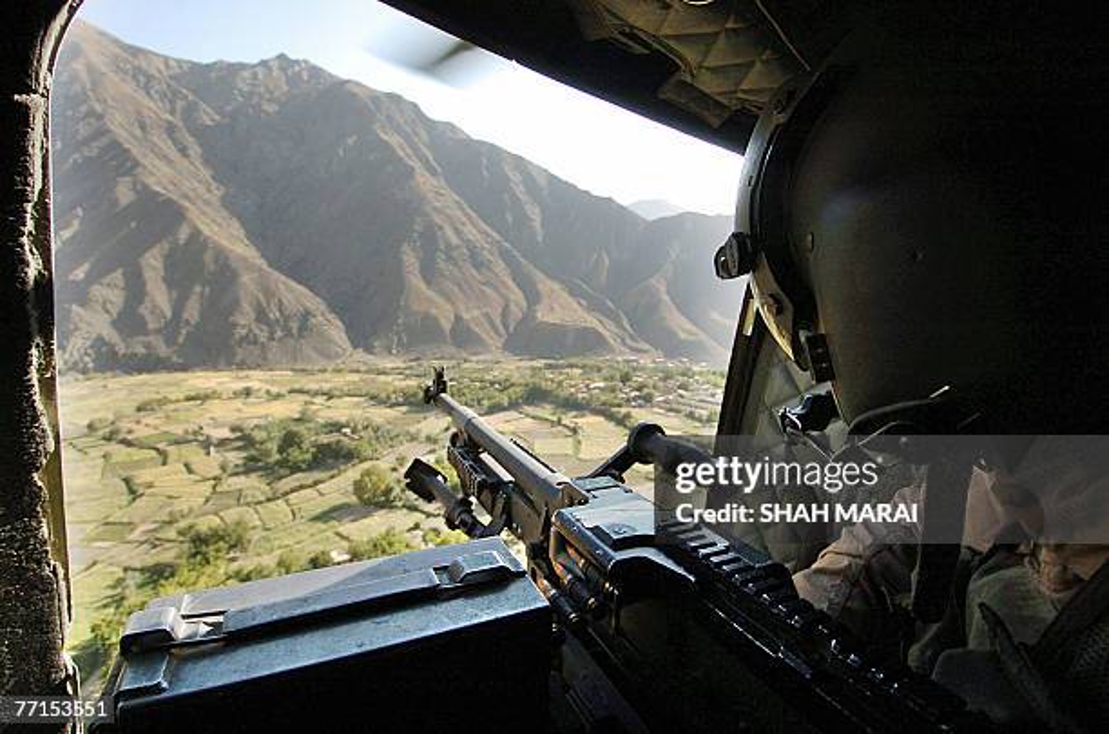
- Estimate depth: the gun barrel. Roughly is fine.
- 114 centimetres.
